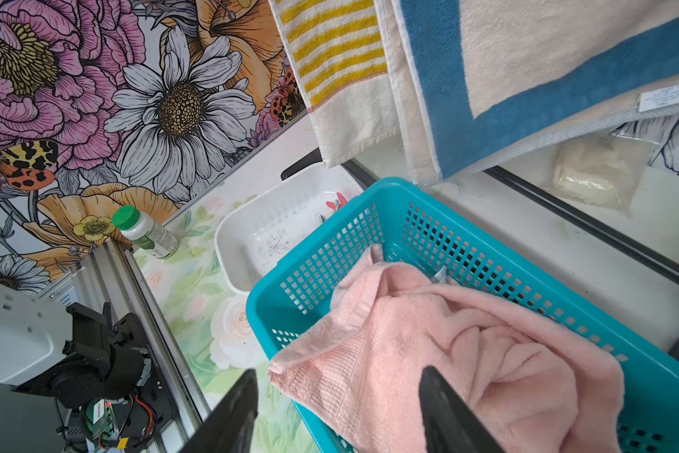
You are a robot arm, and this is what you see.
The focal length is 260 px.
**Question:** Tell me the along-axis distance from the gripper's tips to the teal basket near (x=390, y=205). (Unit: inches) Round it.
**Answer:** 11 inches

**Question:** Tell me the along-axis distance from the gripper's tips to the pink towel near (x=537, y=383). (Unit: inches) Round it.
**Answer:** 4 inches

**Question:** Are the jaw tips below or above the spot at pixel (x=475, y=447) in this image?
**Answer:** above

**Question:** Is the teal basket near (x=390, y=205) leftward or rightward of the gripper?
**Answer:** right

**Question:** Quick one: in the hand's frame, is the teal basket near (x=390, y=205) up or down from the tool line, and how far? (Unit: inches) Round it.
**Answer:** down: 2 inches

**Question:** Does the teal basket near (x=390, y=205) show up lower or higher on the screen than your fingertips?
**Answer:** higher

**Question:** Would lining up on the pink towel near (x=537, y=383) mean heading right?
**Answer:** yes

